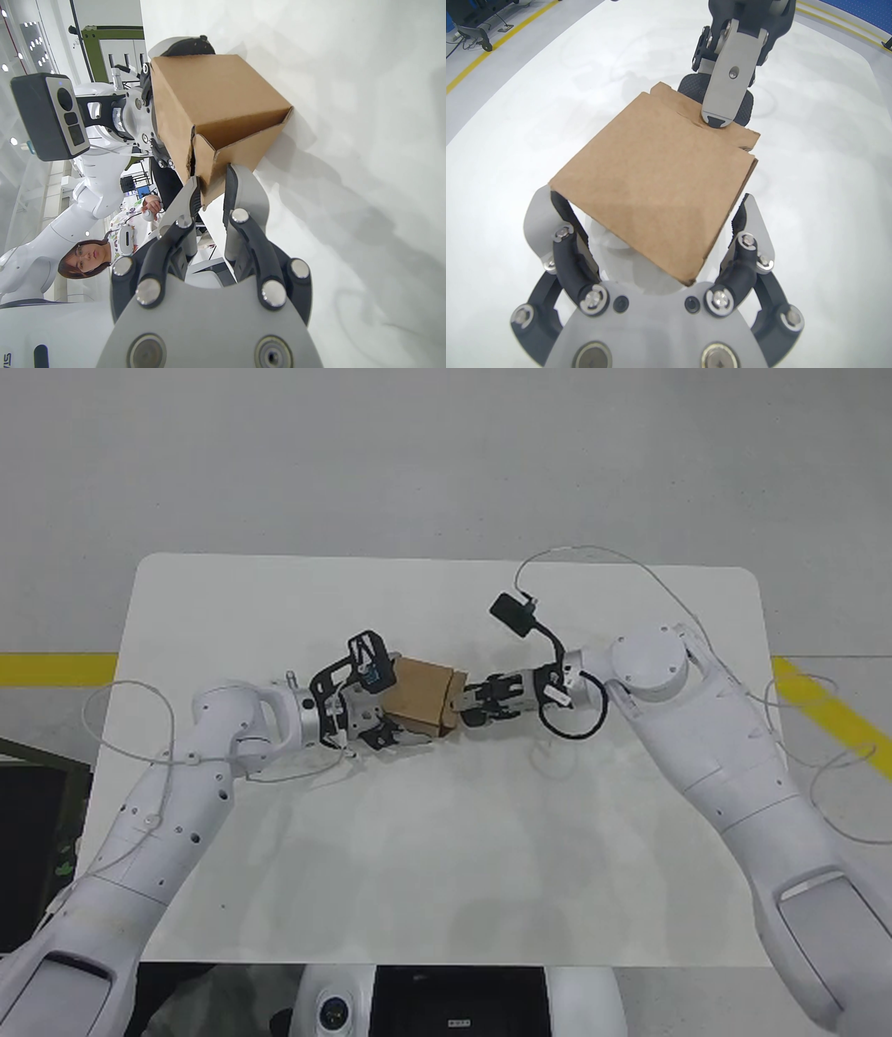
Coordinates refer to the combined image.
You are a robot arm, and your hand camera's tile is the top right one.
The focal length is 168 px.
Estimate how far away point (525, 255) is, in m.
0.14
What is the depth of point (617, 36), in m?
0.26
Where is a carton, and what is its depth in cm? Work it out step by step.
Position in the image: (651, 181)
Edges: (606, 125), (729, 214)
Apparent size = √((729 - 606)² + (214 - 125)²) = 152 px
Physical size ≈ 8.6 cm
Distance = focal length · physical size / apparent size = 168 · 8.6 / 152 = 9.5 cm
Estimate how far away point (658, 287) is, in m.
0.14
